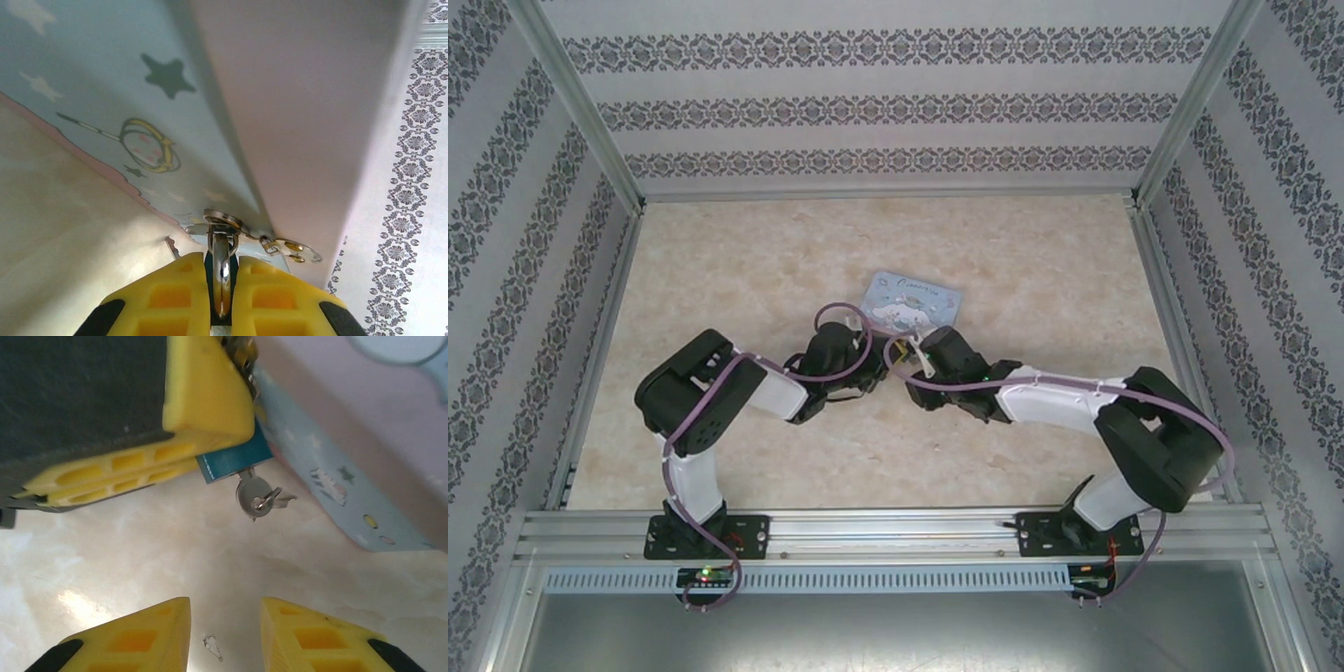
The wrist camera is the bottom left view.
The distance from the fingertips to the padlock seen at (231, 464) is 2 inches.
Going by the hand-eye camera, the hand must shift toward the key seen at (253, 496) up.
